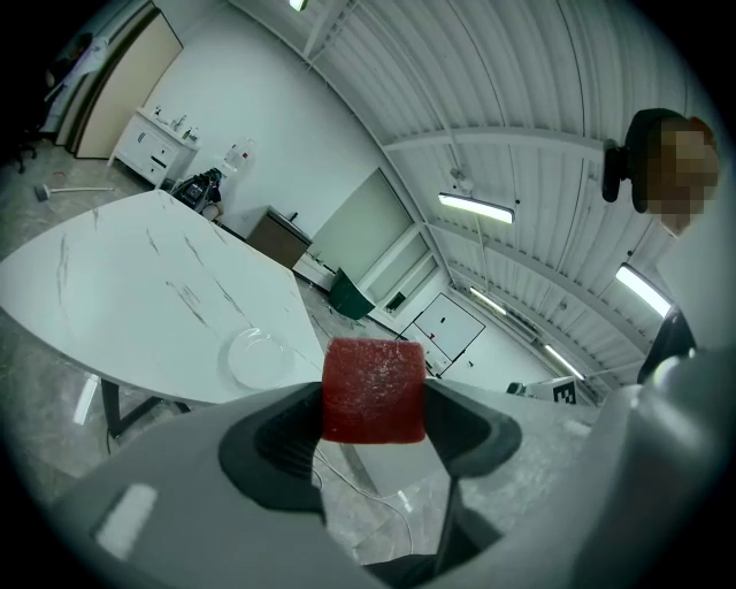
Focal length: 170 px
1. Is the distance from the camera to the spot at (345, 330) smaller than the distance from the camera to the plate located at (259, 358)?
no
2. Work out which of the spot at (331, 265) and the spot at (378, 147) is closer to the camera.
The spot at (378, 147) is closer to the camera.
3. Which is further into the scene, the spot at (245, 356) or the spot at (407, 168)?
Farther: the spot at (407, 168)
